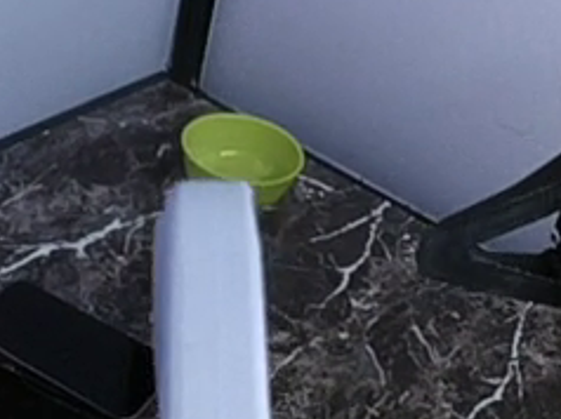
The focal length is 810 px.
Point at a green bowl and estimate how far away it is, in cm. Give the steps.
Position in the image: (229, 147)
Endpoints: (184, 129), (294, 176)
Size in pixels = sqrt((294 - 184)^2 + (176 - 129)^2) = 120 px
Physical size ≈ 11.1 cm
Depth = focal length * physical size / size in pixels = 810 * 11.1 / 120 = 74.9 cm
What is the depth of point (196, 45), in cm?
97.7
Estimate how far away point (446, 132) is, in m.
0.81
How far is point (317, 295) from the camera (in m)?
0.65
